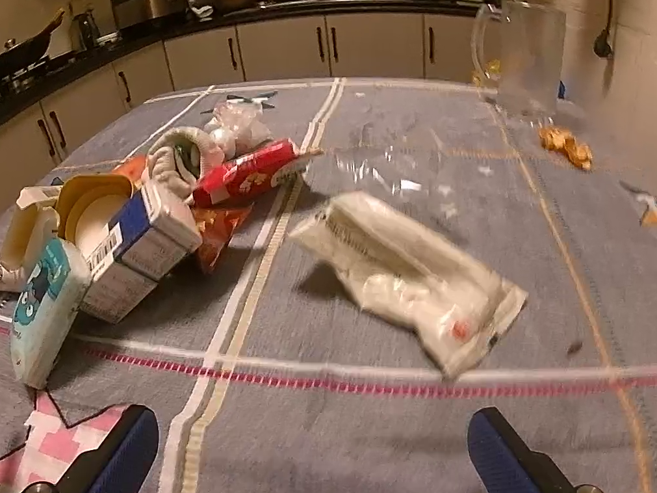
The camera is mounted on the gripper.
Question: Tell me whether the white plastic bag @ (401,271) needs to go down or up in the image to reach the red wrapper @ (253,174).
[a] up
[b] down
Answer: [a]

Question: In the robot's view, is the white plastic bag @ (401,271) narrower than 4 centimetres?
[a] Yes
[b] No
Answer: [b]

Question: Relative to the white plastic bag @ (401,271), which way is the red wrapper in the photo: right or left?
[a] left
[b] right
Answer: [a]

